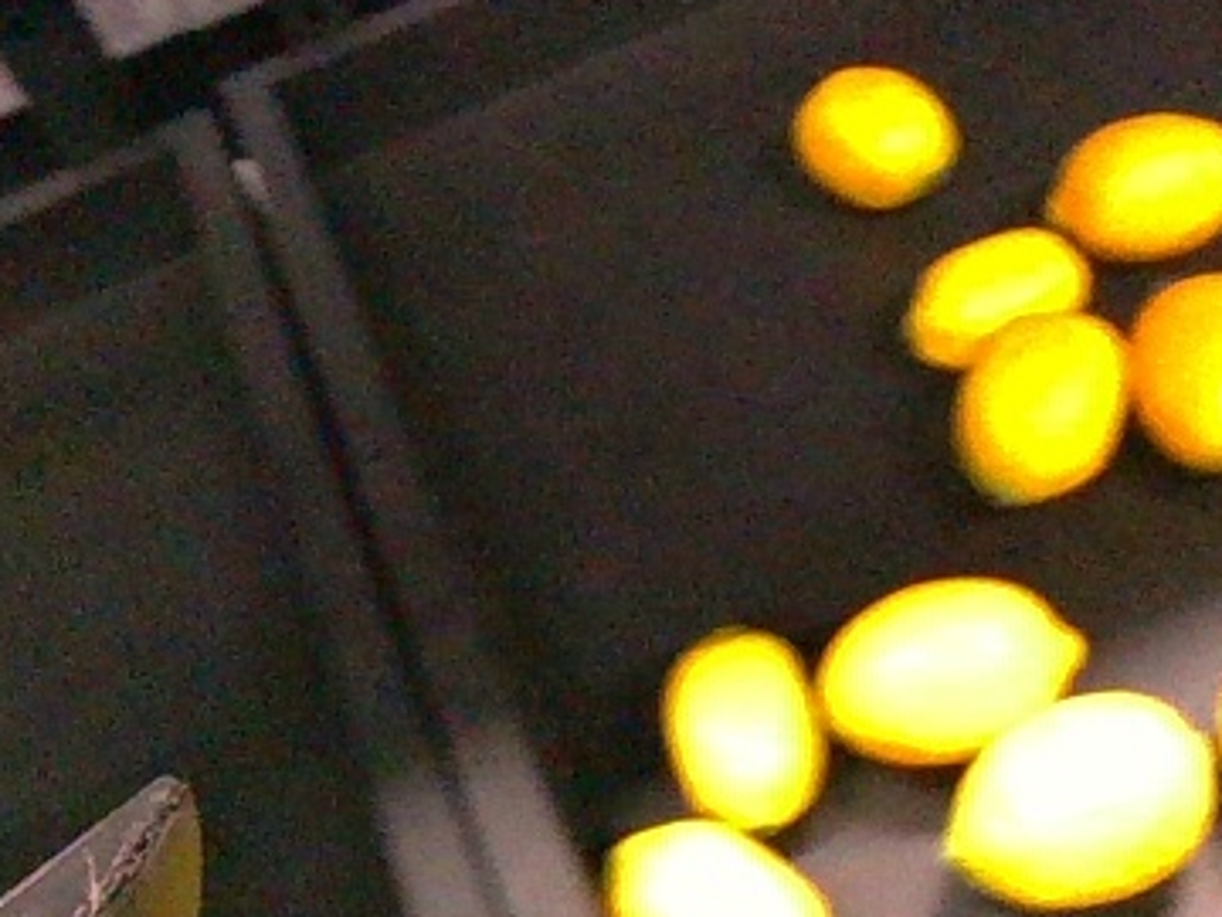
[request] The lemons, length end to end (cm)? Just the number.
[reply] 9.0
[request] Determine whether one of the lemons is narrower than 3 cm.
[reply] no
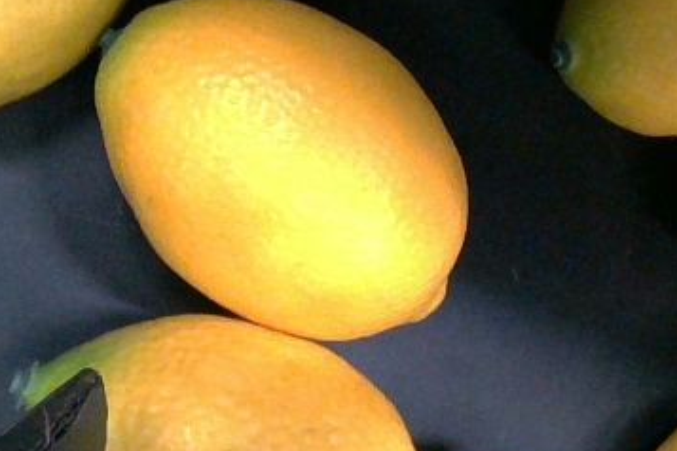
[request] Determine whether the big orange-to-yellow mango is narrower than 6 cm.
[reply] no
